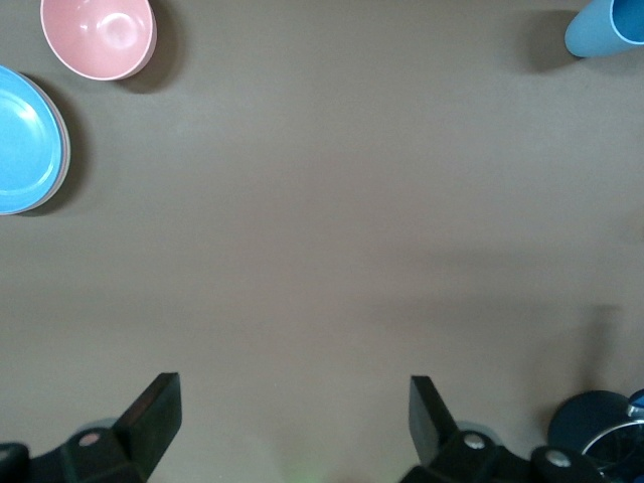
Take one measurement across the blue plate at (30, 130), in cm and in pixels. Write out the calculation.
Actual size: about 16.2 cm
Edge pixels: (31, 86), (31, 206)
Apparent size = 206 - 86 = 120 px
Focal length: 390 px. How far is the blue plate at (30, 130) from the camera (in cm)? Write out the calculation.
Distance = focal length * actual size / apparent size = 390 * 16.2 / 120 = 52.6 cm
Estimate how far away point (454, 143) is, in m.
0.548
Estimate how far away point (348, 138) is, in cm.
54.7
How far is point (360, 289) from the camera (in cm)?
59.2
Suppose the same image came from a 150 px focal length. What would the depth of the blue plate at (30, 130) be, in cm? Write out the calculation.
Distance = focal length * actual size / apparent size = 150 * 16.2 / 120 = 20.2 cm
